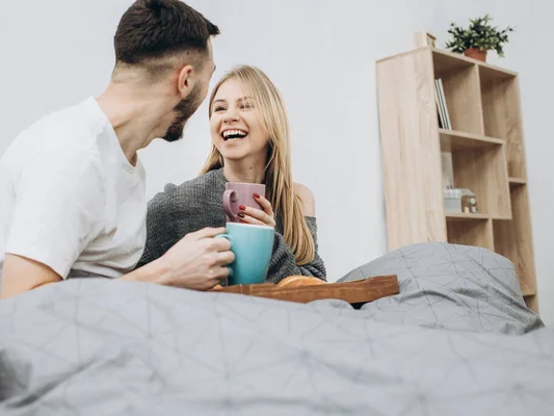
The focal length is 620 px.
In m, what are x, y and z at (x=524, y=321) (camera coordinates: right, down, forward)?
(0.44, 0.20, 1.12)

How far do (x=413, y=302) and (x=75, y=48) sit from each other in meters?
1.60

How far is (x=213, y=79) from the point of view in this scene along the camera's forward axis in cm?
254

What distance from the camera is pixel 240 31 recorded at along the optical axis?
267 cm

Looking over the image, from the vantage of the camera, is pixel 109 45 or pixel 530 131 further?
pixel 530 131

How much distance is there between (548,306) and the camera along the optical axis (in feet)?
13.3

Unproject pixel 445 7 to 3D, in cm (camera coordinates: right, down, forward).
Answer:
(98, -116, 363)

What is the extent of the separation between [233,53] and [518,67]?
230cm

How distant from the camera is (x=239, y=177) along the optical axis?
1873 millimetres

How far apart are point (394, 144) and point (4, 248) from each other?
227cm

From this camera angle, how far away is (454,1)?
371 cm

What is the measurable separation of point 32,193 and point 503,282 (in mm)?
861

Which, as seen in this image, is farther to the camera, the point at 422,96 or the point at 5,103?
the point at 422,96

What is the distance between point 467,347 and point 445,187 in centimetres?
281

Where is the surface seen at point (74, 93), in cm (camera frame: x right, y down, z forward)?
(-70, -40, 214)

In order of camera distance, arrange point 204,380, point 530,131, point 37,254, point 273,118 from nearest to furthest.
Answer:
point 204,380
point 37,254
point 273,118
point 530,131

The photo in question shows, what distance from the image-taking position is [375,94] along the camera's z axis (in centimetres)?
310

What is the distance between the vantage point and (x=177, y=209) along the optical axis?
1725mm

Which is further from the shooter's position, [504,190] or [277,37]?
[504,190]

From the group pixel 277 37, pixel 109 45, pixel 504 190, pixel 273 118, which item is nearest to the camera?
pixel 273 118

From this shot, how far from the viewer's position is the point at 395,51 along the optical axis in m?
3.23

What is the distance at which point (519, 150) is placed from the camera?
11.5ft

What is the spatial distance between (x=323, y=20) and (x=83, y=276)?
7.03 feet
